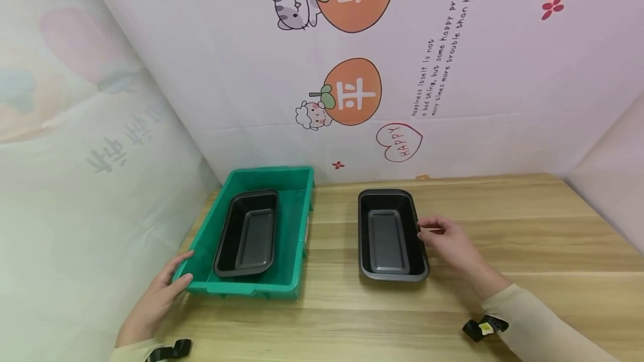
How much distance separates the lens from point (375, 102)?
0.529 metres

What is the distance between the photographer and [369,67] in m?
0.475

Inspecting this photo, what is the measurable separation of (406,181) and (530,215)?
29.4cm

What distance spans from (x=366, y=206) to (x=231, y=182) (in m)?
0.376

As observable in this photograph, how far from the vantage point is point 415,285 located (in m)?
0.477

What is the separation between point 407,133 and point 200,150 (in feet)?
1.843

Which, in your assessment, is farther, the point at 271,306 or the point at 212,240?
the point at 212,240

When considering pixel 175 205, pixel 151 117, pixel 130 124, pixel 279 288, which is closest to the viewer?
pixel 279 288

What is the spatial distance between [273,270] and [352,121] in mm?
424

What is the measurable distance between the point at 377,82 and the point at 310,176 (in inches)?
11.50

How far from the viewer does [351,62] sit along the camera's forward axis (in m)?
0.468

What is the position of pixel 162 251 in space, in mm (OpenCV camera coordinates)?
(-373, 194, 583)

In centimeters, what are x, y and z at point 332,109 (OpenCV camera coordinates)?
(3.9, -17.9, 54.6)

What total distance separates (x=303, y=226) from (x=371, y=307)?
21.4 centimetres

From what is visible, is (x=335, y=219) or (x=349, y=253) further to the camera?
(x=335, y=219)

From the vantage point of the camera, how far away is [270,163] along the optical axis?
2.263ft

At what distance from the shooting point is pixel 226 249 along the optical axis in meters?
0.578

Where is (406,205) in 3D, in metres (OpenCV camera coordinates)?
(0.235, 0.072, 0.621)

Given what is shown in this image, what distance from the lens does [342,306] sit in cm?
46.0

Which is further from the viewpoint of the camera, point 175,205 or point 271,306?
point 175,205

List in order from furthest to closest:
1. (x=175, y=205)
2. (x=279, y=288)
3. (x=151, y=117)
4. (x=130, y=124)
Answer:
(x=175, y=205) → (x=151, y=117) → (x=130, y=124) → (x=279, y=288)

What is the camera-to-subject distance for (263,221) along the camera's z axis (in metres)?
0.641

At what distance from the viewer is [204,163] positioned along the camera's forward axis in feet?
2.376
